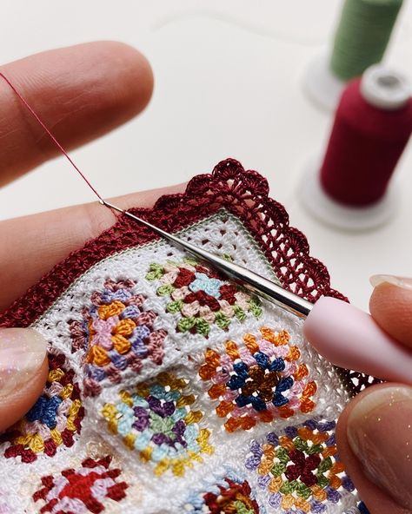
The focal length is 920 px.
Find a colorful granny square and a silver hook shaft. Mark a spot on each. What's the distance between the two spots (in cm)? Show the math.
Colorful granny square: pixel (257, 379), depth ≈ 14.8 cm
Silver hook shaft: pixel (232, 271), depth ≈ 15.2 cm
Difference in the image plane ≈ 1.8 cm
Depth difference = 15.2 - 14.8 = 0.4 cm
Distance = √(difference in the image plane² + depth difference²) = √(1.8² + 0.4²) = 1.8 cm
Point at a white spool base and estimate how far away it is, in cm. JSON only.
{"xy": [342, 211], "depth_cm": 22.2}
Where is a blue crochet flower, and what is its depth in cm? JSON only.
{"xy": [206, 285], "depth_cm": 15.1}
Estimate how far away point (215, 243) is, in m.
0.159
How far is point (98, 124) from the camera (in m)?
0.184
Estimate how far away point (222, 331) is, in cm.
14.8
